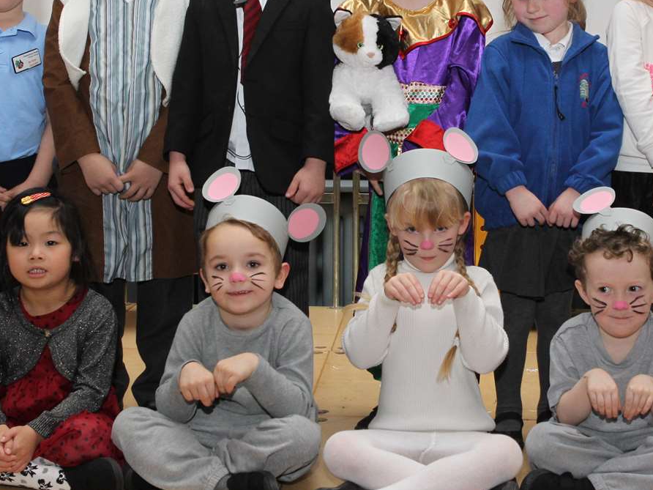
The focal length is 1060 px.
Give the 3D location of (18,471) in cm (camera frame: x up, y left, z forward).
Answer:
(-48, 66, 238)

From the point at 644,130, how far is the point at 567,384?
2.36ft

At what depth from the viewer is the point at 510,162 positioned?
2.60 meters

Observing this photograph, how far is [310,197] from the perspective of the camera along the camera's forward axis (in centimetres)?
277

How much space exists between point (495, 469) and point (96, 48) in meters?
1.51

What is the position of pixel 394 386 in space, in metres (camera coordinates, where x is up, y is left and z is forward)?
(-0.32, -0.16, 2.42)

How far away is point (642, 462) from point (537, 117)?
91cm

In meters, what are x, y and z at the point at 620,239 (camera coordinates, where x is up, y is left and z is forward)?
(0.01, -0.64, 2.27)

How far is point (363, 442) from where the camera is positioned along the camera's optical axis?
230cm

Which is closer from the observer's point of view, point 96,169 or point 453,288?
point 453,288

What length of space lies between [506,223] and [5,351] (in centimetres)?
123

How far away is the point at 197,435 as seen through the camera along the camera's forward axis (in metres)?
2.41

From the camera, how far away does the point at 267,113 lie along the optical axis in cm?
277

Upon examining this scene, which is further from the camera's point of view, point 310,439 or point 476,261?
point 476,261

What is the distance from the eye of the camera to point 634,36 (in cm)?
266

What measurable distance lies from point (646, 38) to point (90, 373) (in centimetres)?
161

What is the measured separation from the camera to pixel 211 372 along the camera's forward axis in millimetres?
2361

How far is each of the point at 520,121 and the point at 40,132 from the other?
131 cm

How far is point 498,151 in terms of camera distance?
103 inches

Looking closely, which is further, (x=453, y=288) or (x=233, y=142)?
(x=233, y=142)

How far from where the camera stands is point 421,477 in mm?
2197
